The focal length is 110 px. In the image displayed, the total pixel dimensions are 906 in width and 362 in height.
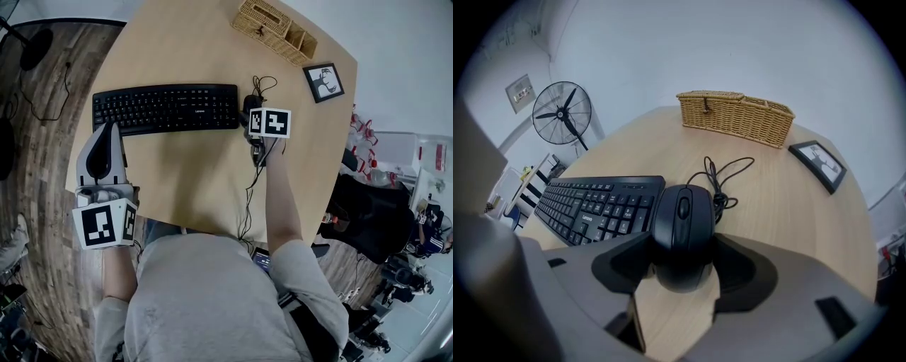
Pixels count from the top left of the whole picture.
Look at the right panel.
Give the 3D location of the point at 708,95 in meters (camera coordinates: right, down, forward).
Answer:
(0.063, -0.210, 0.215)

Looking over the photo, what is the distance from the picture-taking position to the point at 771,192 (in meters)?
0.14

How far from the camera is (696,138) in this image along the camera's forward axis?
264 millimetres

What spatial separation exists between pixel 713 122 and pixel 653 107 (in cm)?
57.2

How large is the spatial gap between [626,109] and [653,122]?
0.61 m

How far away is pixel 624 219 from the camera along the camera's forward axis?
0.401ft

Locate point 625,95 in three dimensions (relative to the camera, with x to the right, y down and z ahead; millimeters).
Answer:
(-436, -663, 631)

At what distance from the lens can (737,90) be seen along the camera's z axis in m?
0.36

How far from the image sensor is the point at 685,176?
0.19m

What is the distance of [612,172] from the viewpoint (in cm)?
22.4

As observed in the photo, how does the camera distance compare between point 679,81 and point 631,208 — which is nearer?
point 631,208

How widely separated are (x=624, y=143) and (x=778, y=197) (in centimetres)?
40.5

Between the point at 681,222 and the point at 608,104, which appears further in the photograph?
the point at 608,104

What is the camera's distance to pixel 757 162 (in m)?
0.18

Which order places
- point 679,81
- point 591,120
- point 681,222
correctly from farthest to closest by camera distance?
point 591,120 → point 679,81 → point 681,222

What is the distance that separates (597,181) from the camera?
171 millimetres

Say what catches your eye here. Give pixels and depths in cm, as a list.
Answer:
- mouse [681,220]: 7.8 cm

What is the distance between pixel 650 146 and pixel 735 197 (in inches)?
9.16
